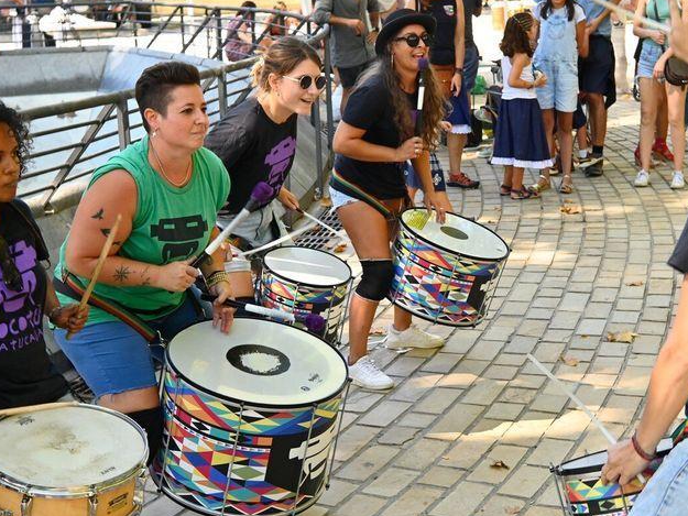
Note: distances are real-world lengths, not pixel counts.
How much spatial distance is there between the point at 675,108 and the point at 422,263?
533cm

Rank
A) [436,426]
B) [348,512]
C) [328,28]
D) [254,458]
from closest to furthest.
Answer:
1. [254,458]
2. [348,512]
3. [436,426]
4. [328,28]

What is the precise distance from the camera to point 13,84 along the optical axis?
19.9 m

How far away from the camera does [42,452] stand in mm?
3363

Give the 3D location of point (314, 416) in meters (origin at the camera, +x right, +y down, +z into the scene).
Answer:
(-0.09, 0.50, 3.78)

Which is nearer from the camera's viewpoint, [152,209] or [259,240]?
[152,209]

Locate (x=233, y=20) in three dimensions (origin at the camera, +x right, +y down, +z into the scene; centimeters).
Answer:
(-156, -338, 1698)

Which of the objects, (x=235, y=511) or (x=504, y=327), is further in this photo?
(x=504, y=327)

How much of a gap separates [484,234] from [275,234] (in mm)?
1054

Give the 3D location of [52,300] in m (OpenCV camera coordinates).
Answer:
(-0.91, 0.13, 3.81)

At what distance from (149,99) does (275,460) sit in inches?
52.7

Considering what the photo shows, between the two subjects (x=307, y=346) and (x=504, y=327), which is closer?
(x=307, y=346)

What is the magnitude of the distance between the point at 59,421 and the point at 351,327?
273 centimetres

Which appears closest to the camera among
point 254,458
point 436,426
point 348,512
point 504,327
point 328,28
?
point 254,458

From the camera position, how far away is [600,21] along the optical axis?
412 inches

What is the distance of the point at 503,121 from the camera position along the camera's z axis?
33.0 ft

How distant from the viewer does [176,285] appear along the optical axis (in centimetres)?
400

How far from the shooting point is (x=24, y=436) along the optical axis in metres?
3.41

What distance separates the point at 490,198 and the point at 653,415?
7.70m

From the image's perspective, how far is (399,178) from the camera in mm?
6159

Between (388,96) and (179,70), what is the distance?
6.25 feet

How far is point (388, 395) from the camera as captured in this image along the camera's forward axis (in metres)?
5.93

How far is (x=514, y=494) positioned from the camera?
15.5 feet
